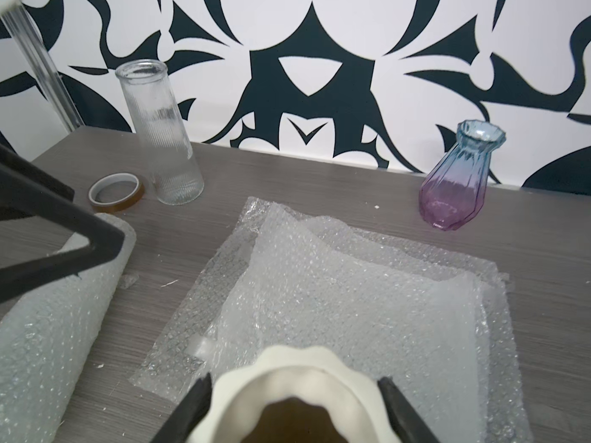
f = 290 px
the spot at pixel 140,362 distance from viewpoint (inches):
13.0
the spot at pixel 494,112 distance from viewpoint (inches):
20.0
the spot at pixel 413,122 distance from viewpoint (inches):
21.8
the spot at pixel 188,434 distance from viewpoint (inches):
2.8
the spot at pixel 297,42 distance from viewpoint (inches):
20.2
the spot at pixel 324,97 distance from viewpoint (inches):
22.1
